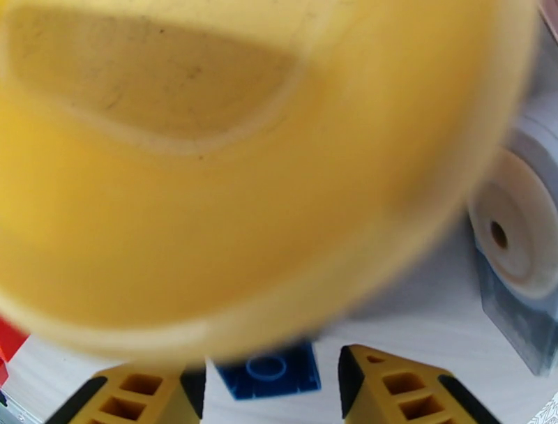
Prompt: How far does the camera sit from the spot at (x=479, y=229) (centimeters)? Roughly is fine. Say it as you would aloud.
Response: seven centimetres

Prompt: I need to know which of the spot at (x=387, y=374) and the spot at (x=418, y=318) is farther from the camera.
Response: the spot at (x=418, y=318)

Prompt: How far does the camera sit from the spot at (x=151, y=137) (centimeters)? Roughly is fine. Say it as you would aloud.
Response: eight centimetres

